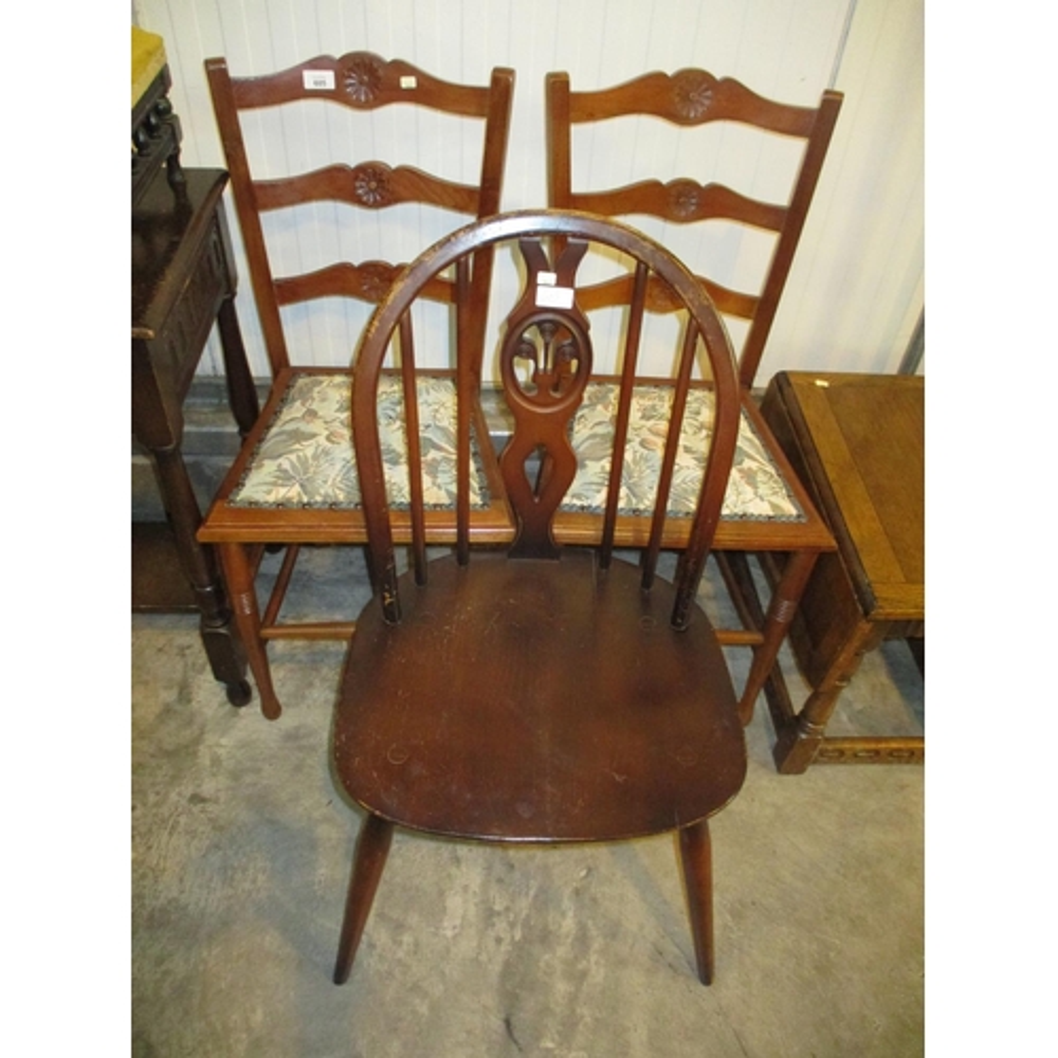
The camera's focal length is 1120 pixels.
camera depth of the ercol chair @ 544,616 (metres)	1.35
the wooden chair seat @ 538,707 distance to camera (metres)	1.26
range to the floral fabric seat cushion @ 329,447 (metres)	1.49
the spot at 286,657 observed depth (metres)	1.81
